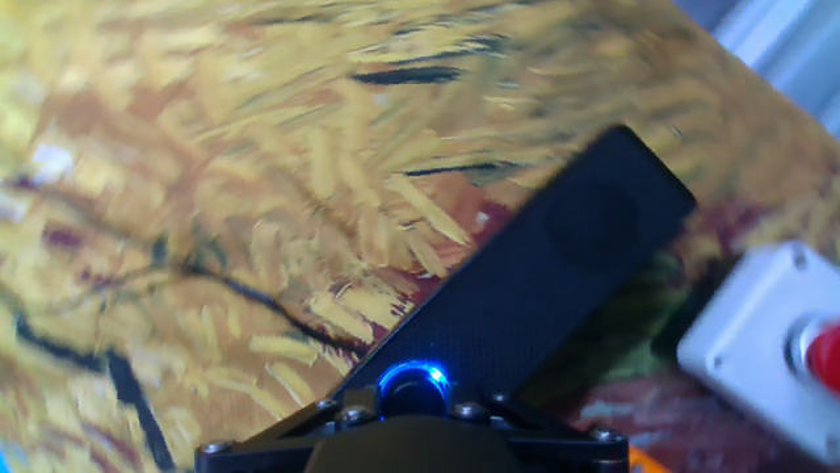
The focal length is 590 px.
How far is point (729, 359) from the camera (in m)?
0.252
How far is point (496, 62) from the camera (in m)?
0.327
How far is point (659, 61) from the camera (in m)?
0.328
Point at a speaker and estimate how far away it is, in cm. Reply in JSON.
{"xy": [605, 216], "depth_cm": 26.4}
